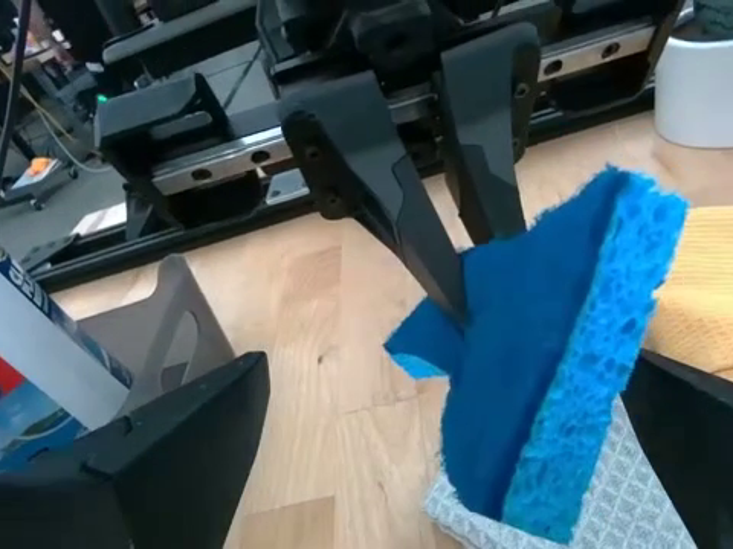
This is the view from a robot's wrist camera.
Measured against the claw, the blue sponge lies right.
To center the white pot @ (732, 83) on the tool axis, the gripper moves 21cm to the right and 7cm up.
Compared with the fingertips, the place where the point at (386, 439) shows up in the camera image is lower.
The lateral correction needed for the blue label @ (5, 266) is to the left.
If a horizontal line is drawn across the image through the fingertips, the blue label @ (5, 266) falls above it.
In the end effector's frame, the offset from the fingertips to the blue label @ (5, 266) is 20cm to the left, 2cm down and 13cm forward.
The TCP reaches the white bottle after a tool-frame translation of 18cm to the left, 6cm down and 9cm forward.
